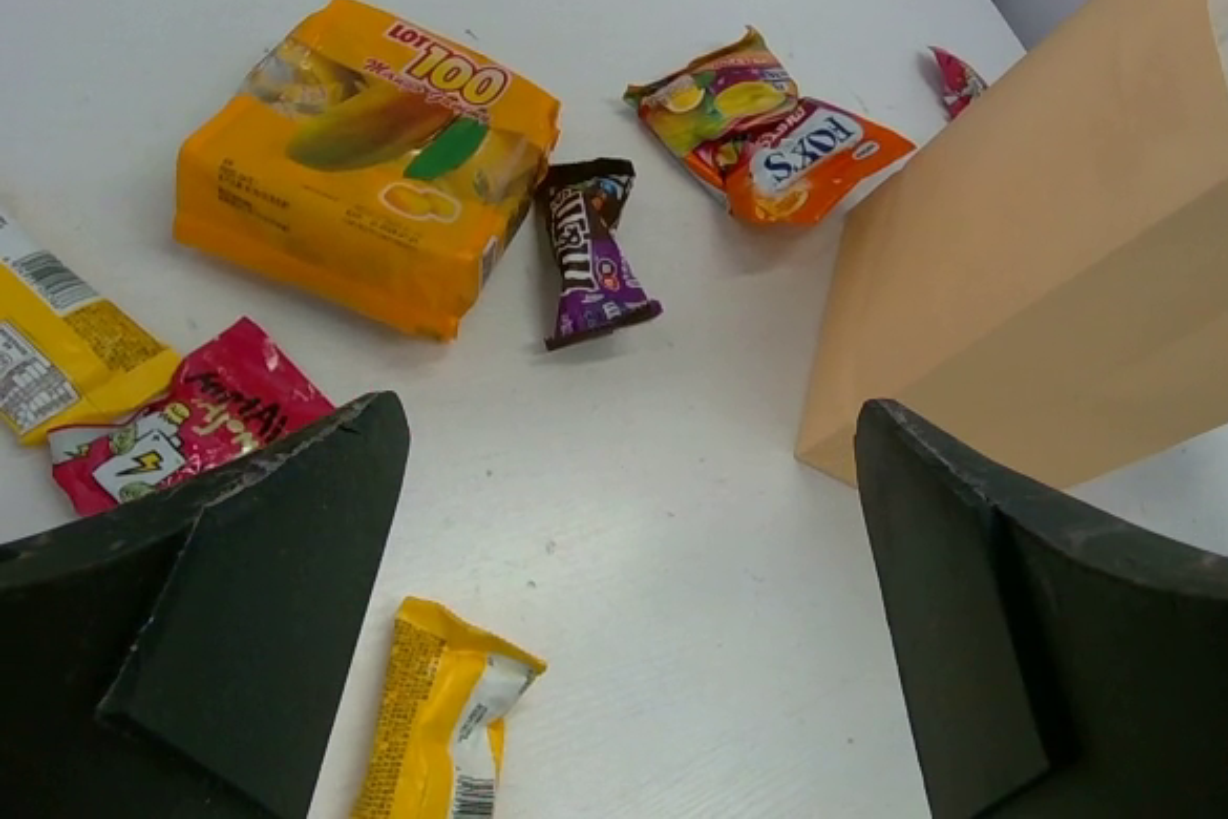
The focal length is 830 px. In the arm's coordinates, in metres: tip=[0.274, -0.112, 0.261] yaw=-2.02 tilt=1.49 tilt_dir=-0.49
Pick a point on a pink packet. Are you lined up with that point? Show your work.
Pink packet: pixel (236, 397)
Spot straight below the gripper: (409, 664)
Gap right in the image ≈ -0.091 m
Gap up in the image ≈ 0.102 m
Image right, in the arm's axes = (cos(yaw), sin(yaw)) = (cos(-2.02), sin(-2.02)) = (-0.434, -0.901)
Image up, in the arm's axes = (-sin(yaw), cos(yaw)) = (0.901, -0.434)
Move = gap right * image right + gap up * image up = -0.091 * (-0.434, -0.901) + 0.102 * (0.901, -0.434) = (0.131, 0.038) m
Goal = tip + move = (0.274, -0.112) + (0.131, 0.038) = (0.405, -0.074) m
Length of the move = sqrt(0.131^2 + 0.038^2) = 0.136 m
Lined up (within 0.02 m)? 0.136 >= 0.02, so no
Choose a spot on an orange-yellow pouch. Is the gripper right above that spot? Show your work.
Orange-yellow pouch: pixel (366, 173)
Spot straight below the gripper: (409, 664)
Gap right in the image ≈ -0.062 m
Gap up in the image ≈ 0.195 m
Image right, in the arm's axes = (cos(yaw), sin(yaw)) = (cos(-2.02), sin(-2.02)) = (-0.434, -0.901)
Image up, in the arm's axes = (-sin(yaw), cos(yaw)) = (0.901, -0.434)
Move = gap right * image right + gap up * image up = -0.062 * (-0.434, -0.901) + 0.195 * (0.901, -0.434) = (0.203, -0.029) m
Goal = tip + move = (0.274, -0.112) + (0.203, -0.029) = (0.477, -0.141) m
Length of the move = sqrt(0.203^2 + (-0.029)^2) = 0.205 m
Lined up (within 0.02 m)? 0.205 >= 0.02, so no
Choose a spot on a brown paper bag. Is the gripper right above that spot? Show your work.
Brown paper bag: pixel (1098, 274)
Spot straight below the gripper: (409, 664)
Gap right in the image ≈ 0.211 m
Gap up in the image ≈ 0.126 m
Image right, in the arm's axes = (cos(yaw), sin(yaw)) = (cos(-2.02), sin(-2.02)) = (-0.434, -0.901)
Image up, in the arm's axes = (-sin(yaw), cos(yaw)) = (0.901, -0.434)
Move = gap right * image right + gap up * image up = 0.211 * (-0.434, -0.901) + 0.126 * (0.901, -0.434) = (0.022, -0.245) m
Goal = tip + move = (0.274, -0.112) + (0.022, -0.245) = (0.296, -0.357) m
Length of the move = sqrt(0.022^2 + (-0.245)^2) = 0.246 m
Lined up (within 0.02 m)? 0.246 >= 0.02, so no
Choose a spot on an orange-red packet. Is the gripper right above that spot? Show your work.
Orange-red packet: pixel (781, 156)
Spot straight below the gripper: (409, 664)
Gap right in the image ≈ 0.171 m
Gap up in the image ≈ 0.310 m
Image right, in the arm's axes = (cos(yaw), sin(yaw)) = (cos(-2.02), sin(-2.02)) = (-0.434, -0.901)
Image up, in the arm's axes = (-sin(yaw), cos(yaw)) = (0.901, -0.434)
Move = gap right * image right + gap up * image up = 0.171 * (-0.434, -0.901) + 0.310 * (0.901, -0.434) = (0.205, -0.289) m
Goal = tip + move = (0.274, -0.112) + (0.205, -0.289) = (0.479, -0.401) m
Length of the move = sqrt(0.205^2 + (-0.289)^2) = 0.354 m
Lined up (within 0.02 m)? 0.354 >= 0.02, so no
